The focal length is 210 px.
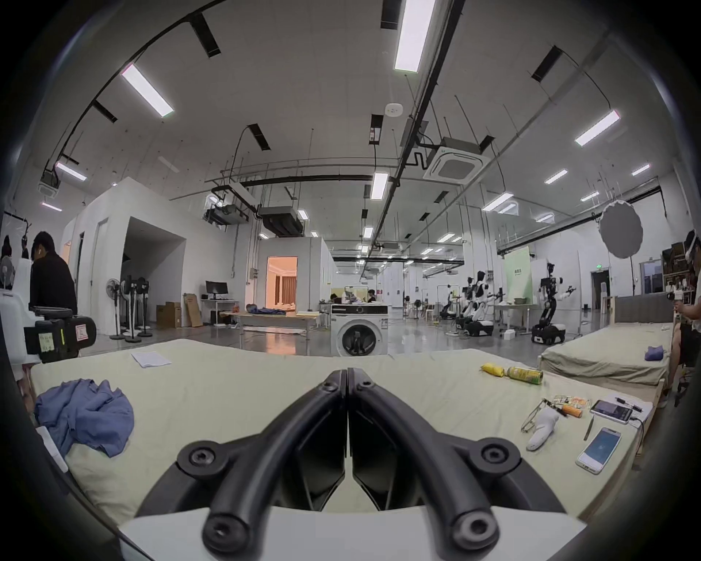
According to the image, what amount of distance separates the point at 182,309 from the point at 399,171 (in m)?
6.260

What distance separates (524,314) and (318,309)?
20.565ft

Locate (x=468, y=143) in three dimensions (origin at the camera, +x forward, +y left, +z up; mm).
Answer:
(2825, -2131, 2492)

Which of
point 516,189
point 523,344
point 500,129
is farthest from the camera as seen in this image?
point 516,189

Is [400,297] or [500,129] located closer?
[500,129]

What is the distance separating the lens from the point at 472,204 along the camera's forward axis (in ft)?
21.710

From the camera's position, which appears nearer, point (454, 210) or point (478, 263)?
point (478, 263)

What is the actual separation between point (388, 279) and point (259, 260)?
492.1cm

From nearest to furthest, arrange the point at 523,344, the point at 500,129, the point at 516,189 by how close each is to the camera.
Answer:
the point at 523,344 → the point at 500,129 → the point at 516,189

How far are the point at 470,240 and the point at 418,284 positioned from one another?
8.764ft

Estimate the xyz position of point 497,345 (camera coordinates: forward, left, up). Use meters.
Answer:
(3.180, -2.764, -1.216)

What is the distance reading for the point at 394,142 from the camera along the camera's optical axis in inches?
199.06

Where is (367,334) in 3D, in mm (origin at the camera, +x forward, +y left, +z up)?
(2124, -173, -559)

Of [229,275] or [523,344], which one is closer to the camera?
[523,344]

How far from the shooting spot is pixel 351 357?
111.0 centimetres

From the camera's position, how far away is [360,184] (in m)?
7.475

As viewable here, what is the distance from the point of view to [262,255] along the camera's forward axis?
696.2 cm

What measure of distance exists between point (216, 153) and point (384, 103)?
522.9cm

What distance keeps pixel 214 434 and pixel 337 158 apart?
22.796 ft

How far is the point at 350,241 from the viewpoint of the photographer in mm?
8857

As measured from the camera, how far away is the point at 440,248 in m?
8.362

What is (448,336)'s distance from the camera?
4.643 metres

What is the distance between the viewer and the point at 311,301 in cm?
684.3
